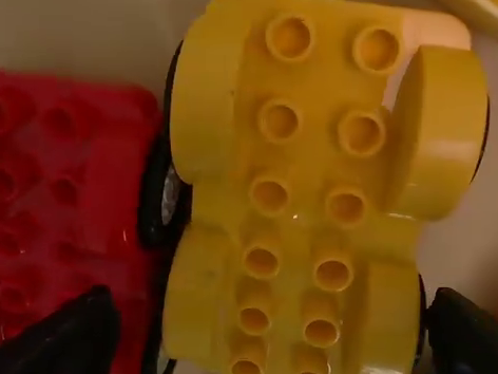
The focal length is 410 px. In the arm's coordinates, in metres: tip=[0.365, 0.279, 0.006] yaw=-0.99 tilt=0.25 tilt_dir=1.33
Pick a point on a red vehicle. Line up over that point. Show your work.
Red vehicle: pixel (50, 178)
Where the gripper would land: (270, 310)
Offset right in the picture ≈ -0.047 m
Offset up in the picture ≈ 0.032 m
Picture right, in the arm's axes = (cos(yaw), sin(yaw)) = (cos(-0.99), sin(-0.99)) = (0.549, -0.836)
Picture up, in the arm's axes = (-sin(yaw), cos(yaw)) = (0.836, 0.549)
Move = offset right × picture right + offset up × picture up = -0.047 × (0.549, -0.836) + 0.032 × (0.836, 0.549) = (0.001, 0.057) m
Target = tip + move = (0.365, 0.279) + (0.001, 0.057) = (0.366, 0.336) m
Length of the move = √(0.001² + 0.057²) = 0.057 m
Lined up before the move (within 0.02 m)? 0.057 ≥ 0.02, so no
